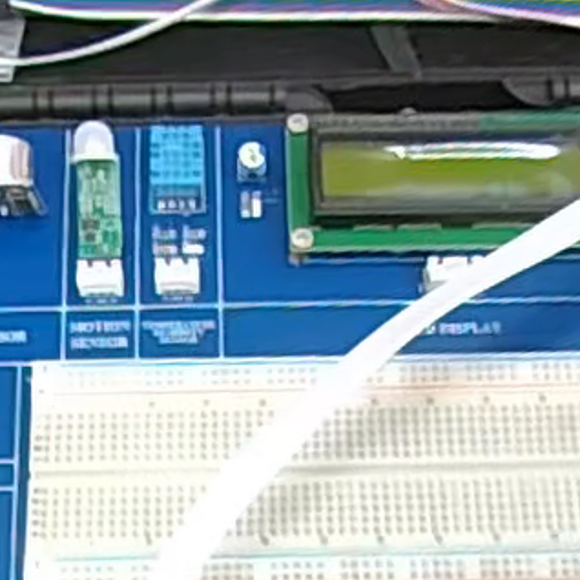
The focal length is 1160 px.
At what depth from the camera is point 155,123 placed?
29.5 cm

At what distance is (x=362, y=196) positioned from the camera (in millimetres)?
280

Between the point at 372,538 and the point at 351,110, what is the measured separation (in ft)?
0.360

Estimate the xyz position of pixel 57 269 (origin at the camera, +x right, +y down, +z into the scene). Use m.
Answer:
(-0.057, -0.005, 0.282)

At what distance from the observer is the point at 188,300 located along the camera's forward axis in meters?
0.281

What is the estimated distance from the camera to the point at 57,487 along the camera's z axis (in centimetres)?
25.4

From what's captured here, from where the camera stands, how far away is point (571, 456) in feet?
0.855

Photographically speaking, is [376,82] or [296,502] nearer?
[296,502]

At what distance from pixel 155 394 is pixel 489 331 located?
82mm

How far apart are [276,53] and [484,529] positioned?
5.72 inches

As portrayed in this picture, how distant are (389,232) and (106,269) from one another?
69 millimetres

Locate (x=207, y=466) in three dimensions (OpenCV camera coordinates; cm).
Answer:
(-1.9, 4.0, 25.8)

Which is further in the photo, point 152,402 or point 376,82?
point 376,82

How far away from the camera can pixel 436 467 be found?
0.258m

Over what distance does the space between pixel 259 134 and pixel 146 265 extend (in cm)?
4.5

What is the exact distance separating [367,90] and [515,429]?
0.098m

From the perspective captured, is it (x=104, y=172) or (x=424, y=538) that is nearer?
(x=424, y=538)

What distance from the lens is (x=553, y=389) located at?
26.7cm

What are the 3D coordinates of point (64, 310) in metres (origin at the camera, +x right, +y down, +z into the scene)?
(-0.054, 0.005, 0.279)

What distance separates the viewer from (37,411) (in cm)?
25.9

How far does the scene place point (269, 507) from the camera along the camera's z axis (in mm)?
254
